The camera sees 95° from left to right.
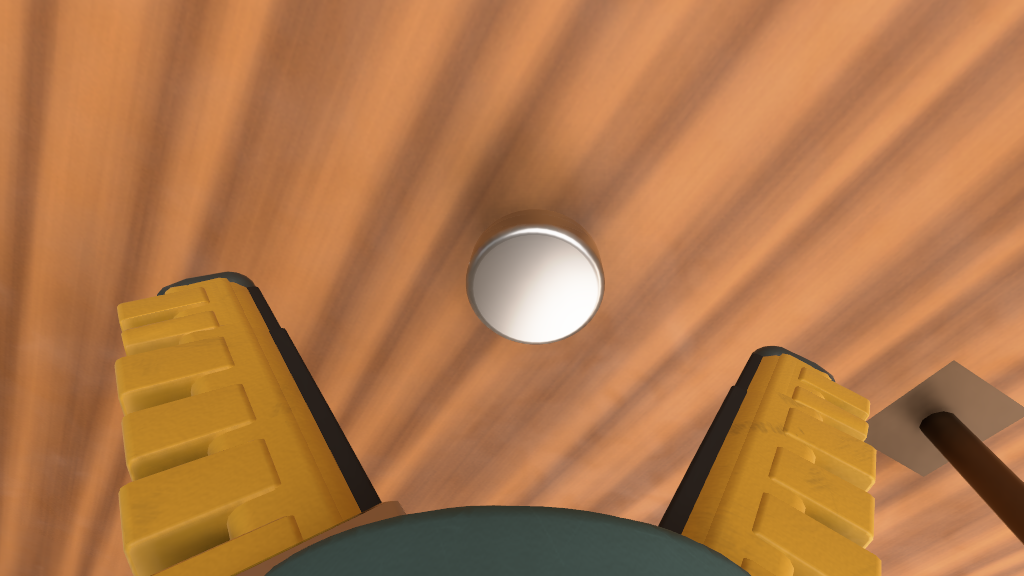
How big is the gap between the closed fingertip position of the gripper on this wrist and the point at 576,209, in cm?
13.4

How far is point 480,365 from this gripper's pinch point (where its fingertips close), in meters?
0.174

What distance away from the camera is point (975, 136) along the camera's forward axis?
20.6cm

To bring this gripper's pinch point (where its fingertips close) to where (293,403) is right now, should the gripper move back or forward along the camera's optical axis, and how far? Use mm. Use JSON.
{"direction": "back", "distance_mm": 44}

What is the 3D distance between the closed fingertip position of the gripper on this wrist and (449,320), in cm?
15.9

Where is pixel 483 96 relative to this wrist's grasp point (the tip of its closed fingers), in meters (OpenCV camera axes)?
(-0.011, -0.103, 0.093)

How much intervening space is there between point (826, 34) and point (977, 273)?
15.1 centimetres

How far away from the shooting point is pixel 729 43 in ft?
0.637

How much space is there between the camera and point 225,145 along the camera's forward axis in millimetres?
229

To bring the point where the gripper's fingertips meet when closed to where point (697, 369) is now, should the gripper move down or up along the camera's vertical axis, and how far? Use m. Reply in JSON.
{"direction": "down", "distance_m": 0.030}

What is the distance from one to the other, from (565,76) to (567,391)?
18.0cm

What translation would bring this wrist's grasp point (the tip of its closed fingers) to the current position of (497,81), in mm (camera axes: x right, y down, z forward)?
(-5, -109, 90)

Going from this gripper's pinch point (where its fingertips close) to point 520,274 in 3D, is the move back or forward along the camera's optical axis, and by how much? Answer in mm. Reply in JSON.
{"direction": "forward", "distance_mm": 80}

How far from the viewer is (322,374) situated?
0.980 feet

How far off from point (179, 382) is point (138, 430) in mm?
10

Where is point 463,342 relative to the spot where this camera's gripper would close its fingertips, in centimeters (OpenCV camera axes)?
(-2.7, 1.4, 16.2)

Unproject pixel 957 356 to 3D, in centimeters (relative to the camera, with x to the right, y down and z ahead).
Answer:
(24.8, 3.8, 26.3)

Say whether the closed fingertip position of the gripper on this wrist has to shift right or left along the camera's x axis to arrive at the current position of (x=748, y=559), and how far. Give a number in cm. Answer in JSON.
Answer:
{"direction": "right", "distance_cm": 3.2}

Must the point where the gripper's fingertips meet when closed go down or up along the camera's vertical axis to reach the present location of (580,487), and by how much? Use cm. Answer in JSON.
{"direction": "down", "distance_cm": 12.4}

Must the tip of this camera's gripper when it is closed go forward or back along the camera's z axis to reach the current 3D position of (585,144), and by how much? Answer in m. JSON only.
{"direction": "forward", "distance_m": 0.101}
